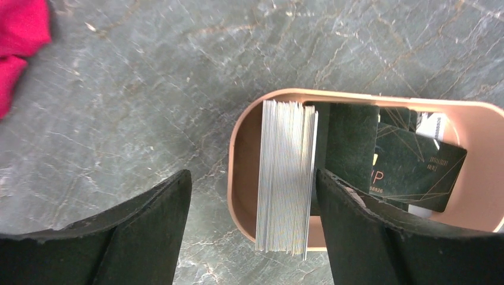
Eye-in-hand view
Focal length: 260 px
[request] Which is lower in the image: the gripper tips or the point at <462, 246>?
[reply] the point at <462, 246>
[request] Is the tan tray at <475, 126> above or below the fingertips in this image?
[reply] above
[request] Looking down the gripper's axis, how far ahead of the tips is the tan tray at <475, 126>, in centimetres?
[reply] 4.4 centimetres
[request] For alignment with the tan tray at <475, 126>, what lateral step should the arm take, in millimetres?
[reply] right 160 millimetres
